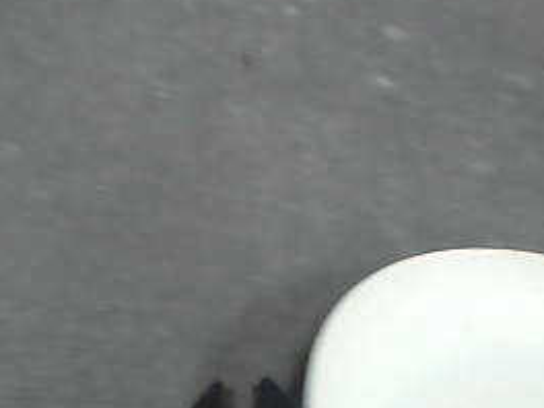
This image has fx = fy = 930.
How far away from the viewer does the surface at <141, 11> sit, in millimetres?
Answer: about 492 millimetres
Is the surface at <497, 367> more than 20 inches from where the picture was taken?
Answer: no
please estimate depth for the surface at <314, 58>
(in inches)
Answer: about 19.8 inches
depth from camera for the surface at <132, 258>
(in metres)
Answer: about 0.325 metres
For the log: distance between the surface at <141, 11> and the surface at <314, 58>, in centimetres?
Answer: about 9.6 centimetres
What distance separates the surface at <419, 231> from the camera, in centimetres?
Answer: about 39.3 centimetres
